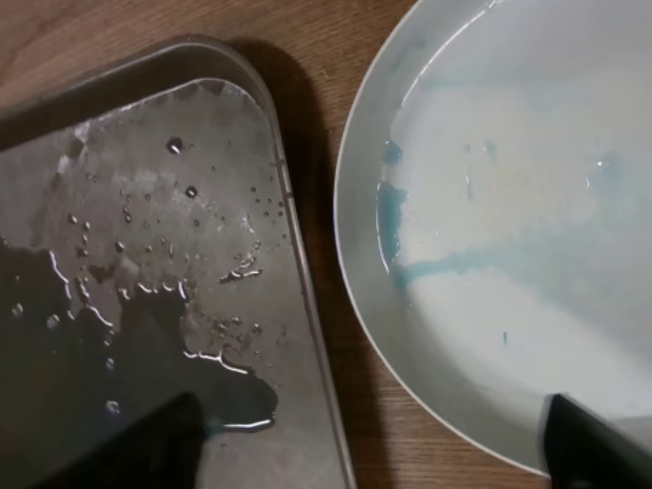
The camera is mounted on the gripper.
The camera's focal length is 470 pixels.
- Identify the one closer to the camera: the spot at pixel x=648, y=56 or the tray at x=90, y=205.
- That would be the spot at pixel x=648, y=56.
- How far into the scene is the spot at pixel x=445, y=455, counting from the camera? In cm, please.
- Its depth is about 19.8 cm.
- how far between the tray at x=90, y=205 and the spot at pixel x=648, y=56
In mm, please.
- About 266 mm, straight-line.
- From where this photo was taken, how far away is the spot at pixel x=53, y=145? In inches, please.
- Depth: 10.6 in.
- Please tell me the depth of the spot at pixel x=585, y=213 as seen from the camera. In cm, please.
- Roughly 15.8 cm.
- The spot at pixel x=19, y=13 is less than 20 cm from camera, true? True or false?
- False.
